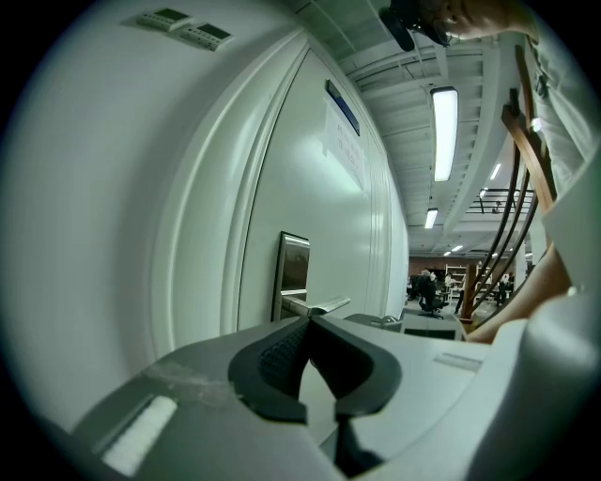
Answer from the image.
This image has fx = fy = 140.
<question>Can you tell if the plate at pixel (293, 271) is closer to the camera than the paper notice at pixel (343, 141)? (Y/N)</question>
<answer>Y</answer>
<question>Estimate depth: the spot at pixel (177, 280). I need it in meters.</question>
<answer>It's roughly 0.109 meters from the lens.</answer>
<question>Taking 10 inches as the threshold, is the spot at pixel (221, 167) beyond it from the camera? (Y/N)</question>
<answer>N</answer>
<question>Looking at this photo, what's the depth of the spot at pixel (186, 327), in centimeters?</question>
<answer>It's about 11.2 centimeters away.</answer>
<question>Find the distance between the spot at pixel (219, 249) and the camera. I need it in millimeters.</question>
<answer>The depth is 153 millimeters.</answer>
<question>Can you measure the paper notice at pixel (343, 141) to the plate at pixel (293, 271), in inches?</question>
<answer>It's about 18.3 inches.</answer>
